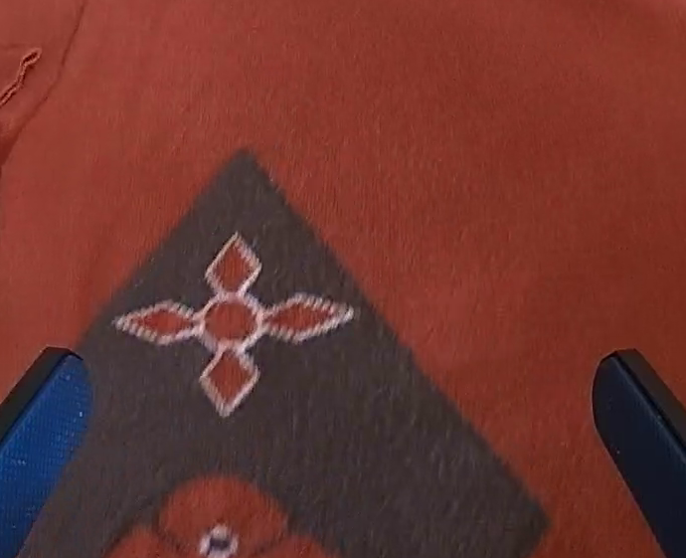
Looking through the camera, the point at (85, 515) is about 16.8 cm away.
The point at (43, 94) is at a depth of 23.6 cm.
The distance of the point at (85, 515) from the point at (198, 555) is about 3.8 cm.
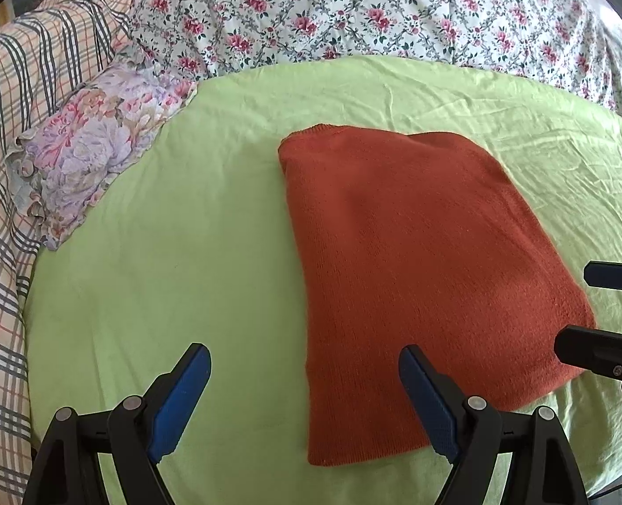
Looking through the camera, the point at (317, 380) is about 16.5 cm away.
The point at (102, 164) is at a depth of 38.2 cm.
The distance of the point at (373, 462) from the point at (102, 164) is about 58.8 cm.
